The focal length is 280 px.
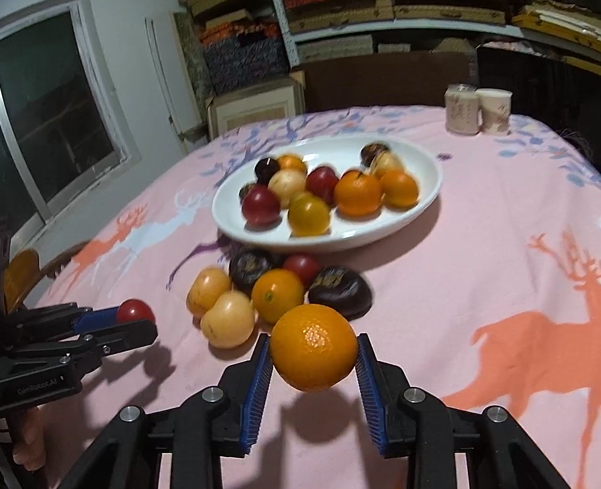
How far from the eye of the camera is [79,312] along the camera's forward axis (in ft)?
0.53

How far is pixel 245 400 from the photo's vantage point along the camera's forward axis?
0.07 m

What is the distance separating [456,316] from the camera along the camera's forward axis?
16.4cm

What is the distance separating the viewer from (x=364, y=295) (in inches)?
7.28

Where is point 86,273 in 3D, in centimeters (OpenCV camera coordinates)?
(-32.4, 3.4, 33.6)

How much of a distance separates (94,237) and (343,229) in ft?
1.47

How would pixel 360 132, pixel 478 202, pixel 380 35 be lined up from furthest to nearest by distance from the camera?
1. pixel 380 35
2. pixel 360 132
3. pixel 478 202

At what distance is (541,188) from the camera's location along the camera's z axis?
0.814ft

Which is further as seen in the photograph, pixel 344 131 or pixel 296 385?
pixel 344 131

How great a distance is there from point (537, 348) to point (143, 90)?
1757 mm

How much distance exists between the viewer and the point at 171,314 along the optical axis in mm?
237

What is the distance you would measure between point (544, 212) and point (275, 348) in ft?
0.97

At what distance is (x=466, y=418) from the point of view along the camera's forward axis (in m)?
0.06

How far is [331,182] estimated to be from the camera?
11.09 inches

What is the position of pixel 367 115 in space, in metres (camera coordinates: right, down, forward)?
(0.149, -0.298, 0.591)

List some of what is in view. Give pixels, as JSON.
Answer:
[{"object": "wooden chair", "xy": [21, 270]}, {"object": "window", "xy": [37, 118]}]

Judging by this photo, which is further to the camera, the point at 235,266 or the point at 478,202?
the point at 478,202

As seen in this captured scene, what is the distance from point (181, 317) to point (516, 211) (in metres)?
0.35
